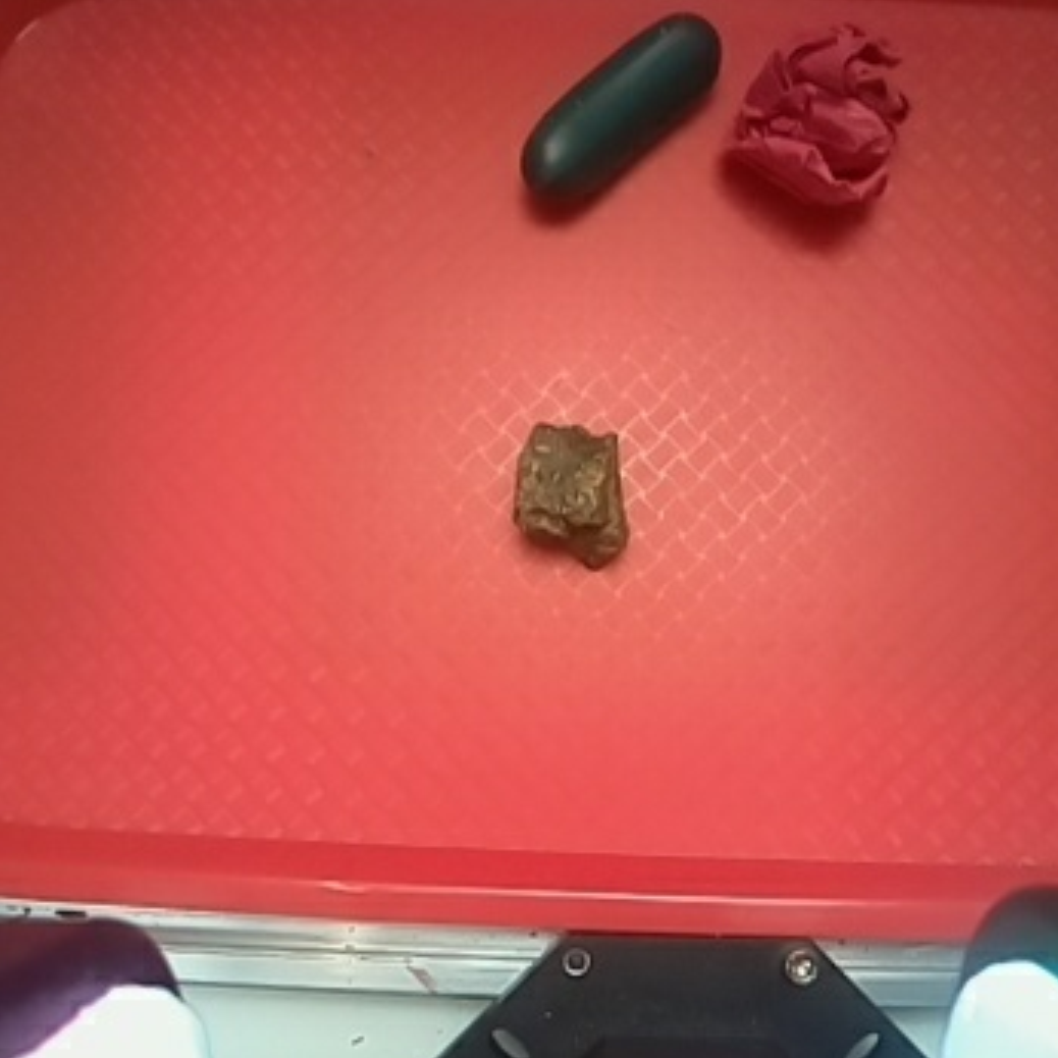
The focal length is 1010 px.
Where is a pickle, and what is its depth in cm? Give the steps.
Location: (622, 105)
Opposite edges: (531, 192), (712, 28)
Apparent span = sqrt((712 - 531)^2 + (192 - 28)^2) = 244 px
Actual span ≈ 7.4 cm
Depth = focal length * actual span / apparent span = 1010 * 7.4 / 244 = 30.6 cm
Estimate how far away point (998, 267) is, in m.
0.31
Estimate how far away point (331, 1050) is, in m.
0.29
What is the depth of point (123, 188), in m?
0.31
